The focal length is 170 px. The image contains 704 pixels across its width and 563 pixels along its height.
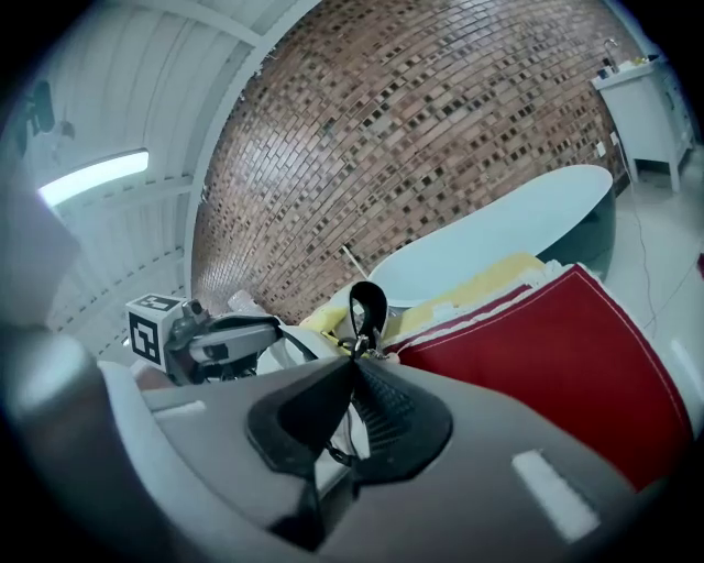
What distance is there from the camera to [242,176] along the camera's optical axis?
1117 mm

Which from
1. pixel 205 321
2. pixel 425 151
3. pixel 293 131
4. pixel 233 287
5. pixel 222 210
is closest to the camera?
pixel 205 321

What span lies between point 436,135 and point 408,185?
322mm

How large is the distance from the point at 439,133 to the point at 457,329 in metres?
1.030

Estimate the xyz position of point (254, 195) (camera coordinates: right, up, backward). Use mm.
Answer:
(-837, 680, -1173)

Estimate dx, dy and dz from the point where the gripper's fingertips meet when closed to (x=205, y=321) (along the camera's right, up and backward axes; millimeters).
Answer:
(-195, -7, -67)

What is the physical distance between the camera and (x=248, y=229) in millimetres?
1368

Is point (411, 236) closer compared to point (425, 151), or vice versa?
point (425, 151)

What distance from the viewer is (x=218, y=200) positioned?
4.302 feet

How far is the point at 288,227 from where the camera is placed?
1.231 meters

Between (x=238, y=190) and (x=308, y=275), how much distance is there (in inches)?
39.55

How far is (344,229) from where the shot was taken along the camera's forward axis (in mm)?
1111

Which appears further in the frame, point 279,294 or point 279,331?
point 279,294

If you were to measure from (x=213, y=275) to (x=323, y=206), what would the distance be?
210.7 centimetres

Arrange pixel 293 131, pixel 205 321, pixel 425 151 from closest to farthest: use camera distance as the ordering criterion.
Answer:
pixel 205 321 < pixel 425 151 < pixel 293 131

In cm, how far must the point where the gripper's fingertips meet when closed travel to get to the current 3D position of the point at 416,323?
15.3

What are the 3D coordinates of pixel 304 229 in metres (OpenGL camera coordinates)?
(-0.391, 0.364, -1.204)

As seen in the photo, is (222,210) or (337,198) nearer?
(337,198)

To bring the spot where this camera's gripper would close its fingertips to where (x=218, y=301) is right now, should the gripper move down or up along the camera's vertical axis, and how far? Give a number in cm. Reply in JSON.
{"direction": "down", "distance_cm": 37.0}

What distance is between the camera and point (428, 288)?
85.3 cm

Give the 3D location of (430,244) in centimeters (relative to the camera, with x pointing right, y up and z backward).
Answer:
(44.2, 19.2, -92.2)

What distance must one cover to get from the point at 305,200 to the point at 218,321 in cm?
109.9

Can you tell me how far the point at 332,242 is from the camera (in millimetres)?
1186

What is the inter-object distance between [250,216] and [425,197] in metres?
1.407

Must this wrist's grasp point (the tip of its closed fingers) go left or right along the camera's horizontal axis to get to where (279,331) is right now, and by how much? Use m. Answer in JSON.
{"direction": "left", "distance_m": 0.086}

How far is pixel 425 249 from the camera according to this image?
93.4 centimetres

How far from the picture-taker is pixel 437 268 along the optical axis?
86.2cm
